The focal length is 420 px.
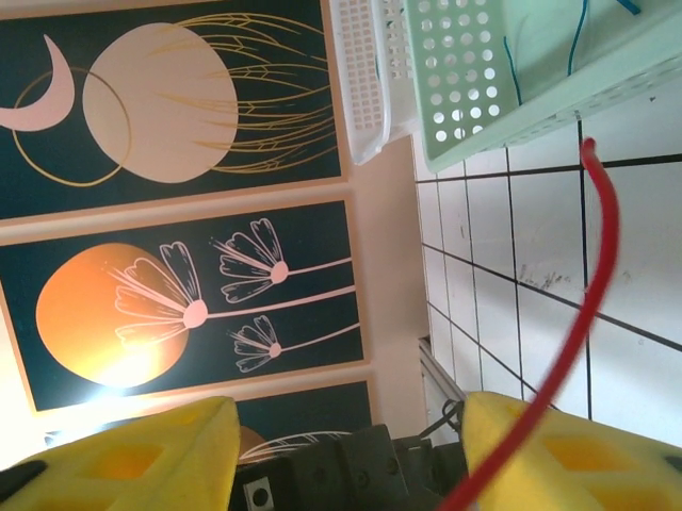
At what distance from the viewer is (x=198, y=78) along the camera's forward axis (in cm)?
70.2

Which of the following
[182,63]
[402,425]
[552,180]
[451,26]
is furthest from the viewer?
[402,425]

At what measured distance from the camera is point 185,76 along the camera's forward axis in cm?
70.0

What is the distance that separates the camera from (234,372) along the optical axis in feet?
2.590

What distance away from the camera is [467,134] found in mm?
342

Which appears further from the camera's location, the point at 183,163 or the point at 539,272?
the point at 183,163

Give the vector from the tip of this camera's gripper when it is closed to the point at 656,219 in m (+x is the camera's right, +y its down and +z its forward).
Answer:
(0.170, -0.056, 0.133)

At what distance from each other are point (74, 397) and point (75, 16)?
0.661m

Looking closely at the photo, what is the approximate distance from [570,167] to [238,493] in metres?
0.283

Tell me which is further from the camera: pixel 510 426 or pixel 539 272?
pixel 539 272

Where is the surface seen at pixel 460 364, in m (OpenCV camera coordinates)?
(0.169, 0.147, 0.590)

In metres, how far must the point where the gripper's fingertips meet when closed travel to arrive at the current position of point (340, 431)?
0.796

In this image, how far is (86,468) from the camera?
0.064m

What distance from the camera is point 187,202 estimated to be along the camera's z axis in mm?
733

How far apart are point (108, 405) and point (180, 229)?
0.364m

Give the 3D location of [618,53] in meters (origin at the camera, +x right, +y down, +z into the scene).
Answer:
(0.089, -0.066, 0.133)

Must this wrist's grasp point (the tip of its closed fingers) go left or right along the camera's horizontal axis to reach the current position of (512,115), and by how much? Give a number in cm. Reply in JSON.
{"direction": "right", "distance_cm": 8.0}

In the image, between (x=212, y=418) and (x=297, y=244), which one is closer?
(x=212, y=418)

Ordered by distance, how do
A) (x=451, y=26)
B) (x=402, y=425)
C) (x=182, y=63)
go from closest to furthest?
(x=451, y=26) → (x=182, y=63) → (x=402, y=425)

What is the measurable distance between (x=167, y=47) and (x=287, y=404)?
666mm

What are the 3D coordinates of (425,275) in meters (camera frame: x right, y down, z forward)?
(0.140, 0.025, 0.696)

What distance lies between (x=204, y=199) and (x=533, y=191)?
0.560 meters

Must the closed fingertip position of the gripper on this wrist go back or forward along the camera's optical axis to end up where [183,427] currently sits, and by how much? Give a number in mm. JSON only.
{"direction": "back", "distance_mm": 19}

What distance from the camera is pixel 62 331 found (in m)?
0.757

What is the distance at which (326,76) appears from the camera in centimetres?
71.9

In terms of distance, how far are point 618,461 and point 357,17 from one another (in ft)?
2.051

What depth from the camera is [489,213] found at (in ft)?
1.404
